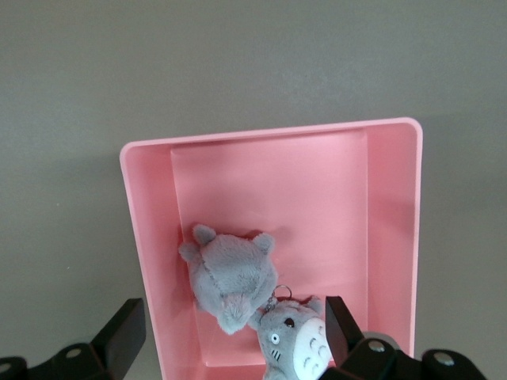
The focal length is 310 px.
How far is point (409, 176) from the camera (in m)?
0.254
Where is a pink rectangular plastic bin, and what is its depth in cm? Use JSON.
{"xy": [331, 189], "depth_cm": 34.6}
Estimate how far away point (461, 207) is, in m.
0.348
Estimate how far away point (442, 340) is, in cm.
39.0
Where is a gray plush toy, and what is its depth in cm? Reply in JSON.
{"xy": [233, 273], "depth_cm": 30.2}
